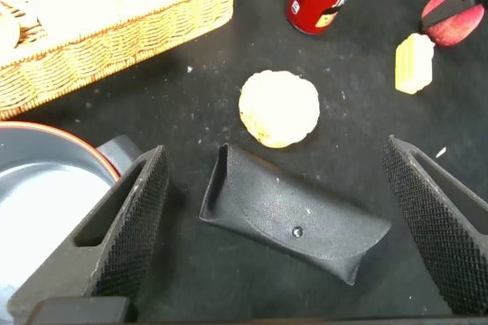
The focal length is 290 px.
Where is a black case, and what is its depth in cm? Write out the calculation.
Position in the image: (295, 221)
Opposite edges: (210, 179), (368, 249)
Apparent size = √((368 − 210)² + (249 − 179)²) = 173 px
Real size ≈ 15.8 cm
Depth = focal length × real size ÷ apparent size = 290 × 15.8 ÷ 173 = 26.5 cm
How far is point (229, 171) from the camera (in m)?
0.245
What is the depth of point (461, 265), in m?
0.078
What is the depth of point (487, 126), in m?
0.396
